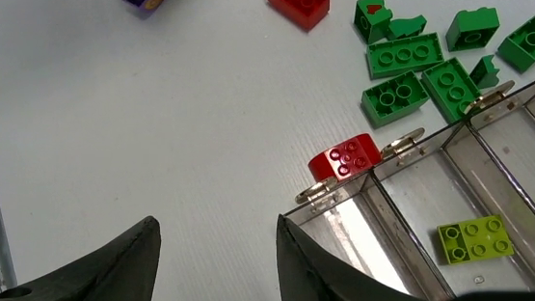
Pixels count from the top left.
**Question:** In the image, which direction should the red lego at (344, 157) be nudged to increase its distance from the yellow-green lego at (473, 239), left or right?
**Answer:** left

**Question:** Sliding a ruler held flat across the picture from its top edge downward, which of the yellow-green lego at (473, 239) or the red lego at (344, 157) does the ruler reach first?
**Answer:** the red lego

**Question:** If the yellow-green lego at (473, 239) were pulled directly toward the red lego at (344, 157), would it move to the right or left in the image?
**Answer:** left

